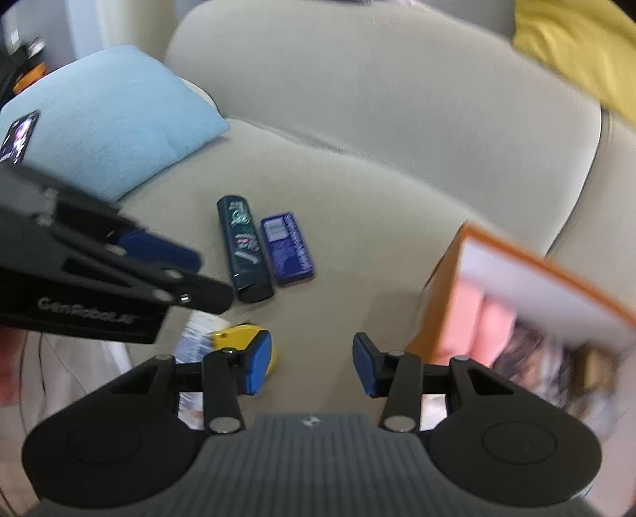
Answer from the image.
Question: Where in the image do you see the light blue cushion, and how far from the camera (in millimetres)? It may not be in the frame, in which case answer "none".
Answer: (103, 123), 343 mm

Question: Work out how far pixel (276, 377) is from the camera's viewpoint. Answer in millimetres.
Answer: Somewhere near 276 mm.

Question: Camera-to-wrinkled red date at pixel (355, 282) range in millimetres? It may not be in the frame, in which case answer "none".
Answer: none

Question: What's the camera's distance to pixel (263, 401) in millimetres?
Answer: It's about 262 mm away.

